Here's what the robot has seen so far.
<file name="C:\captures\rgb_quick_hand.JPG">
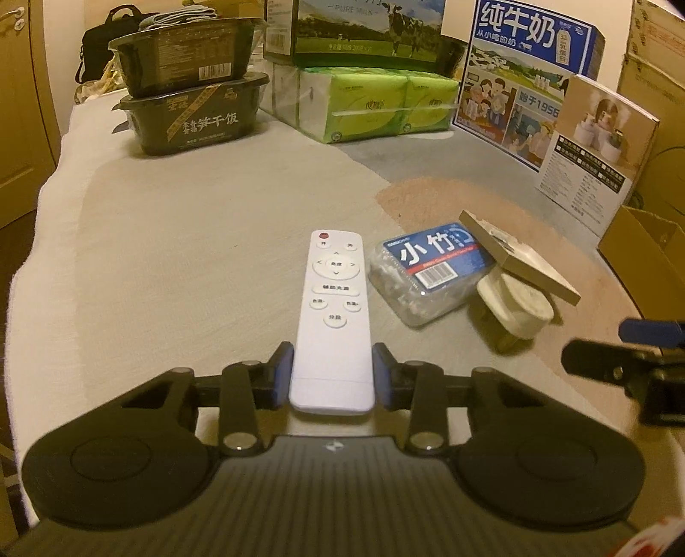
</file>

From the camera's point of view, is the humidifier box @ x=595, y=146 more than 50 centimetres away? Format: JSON {"result": false}
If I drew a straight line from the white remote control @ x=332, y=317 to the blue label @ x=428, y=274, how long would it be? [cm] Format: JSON {"result_cm": 6.5}
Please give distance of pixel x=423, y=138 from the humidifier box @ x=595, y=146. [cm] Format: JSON {"result_cm": 26.0}
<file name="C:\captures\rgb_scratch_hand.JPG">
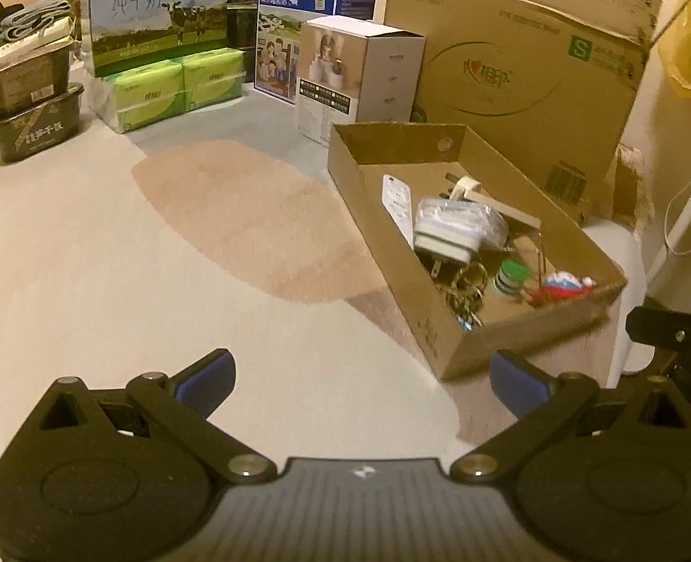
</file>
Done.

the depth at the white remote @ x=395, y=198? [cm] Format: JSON {"result_cm": 44.5}
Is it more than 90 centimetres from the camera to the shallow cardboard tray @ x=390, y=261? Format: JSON {"result": false}
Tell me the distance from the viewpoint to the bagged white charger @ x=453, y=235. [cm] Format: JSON {"result_cm": 34.5}
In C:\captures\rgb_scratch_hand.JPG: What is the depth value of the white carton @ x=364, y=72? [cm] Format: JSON {"result_cm": 45.4}
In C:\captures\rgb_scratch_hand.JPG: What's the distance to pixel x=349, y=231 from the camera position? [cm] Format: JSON {"result_cm": 42.4}
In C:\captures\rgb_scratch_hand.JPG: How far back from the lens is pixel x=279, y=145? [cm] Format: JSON {"result_cm": 55.7}
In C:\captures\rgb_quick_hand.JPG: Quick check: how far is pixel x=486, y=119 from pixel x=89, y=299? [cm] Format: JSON {"result_cm": 60.9}
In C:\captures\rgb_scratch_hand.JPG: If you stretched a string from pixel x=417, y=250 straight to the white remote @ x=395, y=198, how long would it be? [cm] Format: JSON {"result_cm": 10.6}
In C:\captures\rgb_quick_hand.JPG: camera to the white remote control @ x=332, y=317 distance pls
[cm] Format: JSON {"result_cm": 16.5}
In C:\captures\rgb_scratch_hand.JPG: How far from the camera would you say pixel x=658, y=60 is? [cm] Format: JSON {"result_cm": 64.2}
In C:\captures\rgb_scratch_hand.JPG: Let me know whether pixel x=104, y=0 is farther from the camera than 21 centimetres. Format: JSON {"result": true}
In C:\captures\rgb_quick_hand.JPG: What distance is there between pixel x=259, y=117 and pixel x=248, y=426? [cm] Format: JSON {"result_cm": 49.6}
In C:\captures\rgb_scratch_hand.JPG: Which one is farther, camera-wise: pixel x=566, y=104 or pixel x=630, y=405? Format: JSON {"result": "pixel x=566, y=104"}
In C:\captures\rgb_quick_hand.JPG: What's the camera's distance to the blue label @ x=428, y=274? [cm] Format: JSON {"result_cm": 18.6}
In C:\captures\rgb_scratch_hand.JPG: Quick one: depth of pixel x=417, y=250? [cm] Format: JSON {"result_cm": 36.4}
